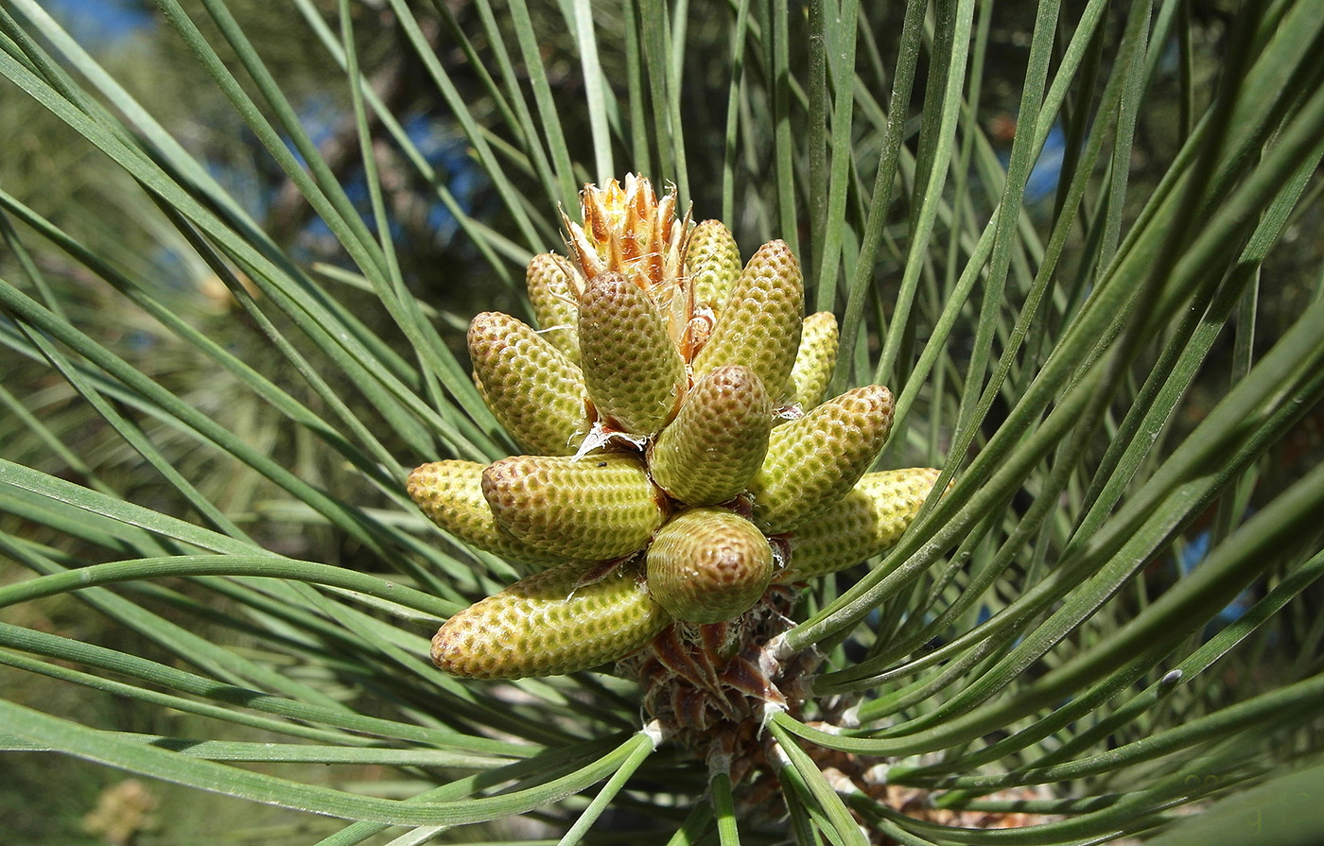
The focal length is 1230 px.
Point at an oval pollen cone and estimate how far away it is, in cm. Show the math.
Position in the image: (551, 625)
Edge pixels: (432, 649), (657, 604)
Size in the image = √((657 - 432)² + (649 - 604)²) = 229 px
Real size ≈ 2.4 cm
Depth = focal length · real size / size in the image = 1230 · 2.4 / 229 = 12.9 cm
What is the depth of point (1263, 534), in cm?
7.8
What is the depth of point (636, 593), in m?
0.13
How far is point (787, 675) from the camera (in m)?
0.15
